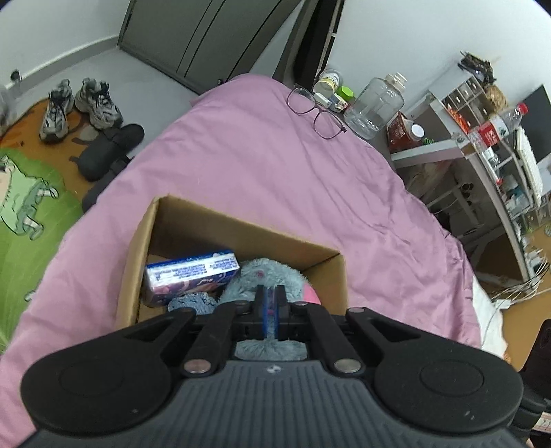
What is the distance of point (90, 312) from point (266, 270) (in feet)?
0.484

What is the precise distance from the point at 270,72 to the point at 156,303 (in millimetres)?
1061

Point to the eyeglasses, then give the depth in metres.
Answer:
[329,125], 0.491 metres

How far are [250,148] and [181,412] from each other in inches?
13.48

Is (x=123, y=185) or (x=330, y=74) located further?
(x=330, y=74)

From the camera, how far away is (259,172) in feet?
1.112

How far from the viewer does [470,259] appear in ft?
3.809

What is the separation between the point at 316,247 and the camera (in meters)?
0.201

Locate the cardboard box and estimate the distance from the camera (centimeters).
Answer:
[240, 231], 18.2 centimeters

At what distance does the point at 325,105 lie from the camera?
660 millimetres

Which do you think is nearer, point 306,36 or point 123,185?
point 123,185

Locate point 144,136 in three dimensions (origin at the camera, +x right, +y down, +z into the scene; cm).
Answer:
(-47.7, -34.4, 82.5)

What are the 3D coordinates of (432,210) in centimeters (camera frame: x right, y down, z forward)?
(80.1, -9.7, 110.4)

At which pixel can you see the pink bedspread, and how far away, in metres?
(275,165), 0.361 metres

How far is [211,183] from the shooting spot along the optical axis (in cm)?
28.7

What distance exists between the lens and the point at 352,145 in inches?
20.42

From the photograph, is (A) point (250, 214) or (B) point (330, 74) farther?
(B) point (330, 74)

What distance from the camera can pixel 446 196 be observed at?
0.904m

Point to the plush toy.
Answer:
(267, 279)

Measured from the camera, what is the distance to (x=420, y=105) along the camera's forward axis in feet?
2.638

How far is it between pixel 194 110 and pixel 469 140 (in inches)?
24.81
